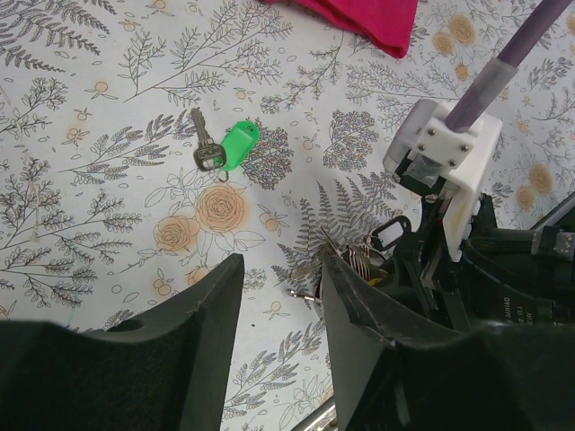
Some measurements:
Which one is more in the foreground, the green-tagged key seen at x=234, y=147 or the surface at x=532, y=65?
Answer:
green-tagged key seen at x=234, y=147
For this image, determine the depth of the surface at x=61, y=58. Measure in inches. No need to be exact.
Answer:
10
Is the distance from the camera to the surface at x=59, y=187 smaller than the distance from the camera to the surface at x=276, y=21?
Answer:
yes
Length of the straight line joining the green-tagged key seen at x=234, y=147 and the surface at x=144, y=331, in inches? No need to be exact.
Answer:
9
Depth to the surface at x=246, y=145, please. Measure in inches. No need to be exact.
Answer:
11
From where the camera is, is the surface at x=97, y=143 the more distant one compared to the surface at x=144, y=331?
Answer:
yes
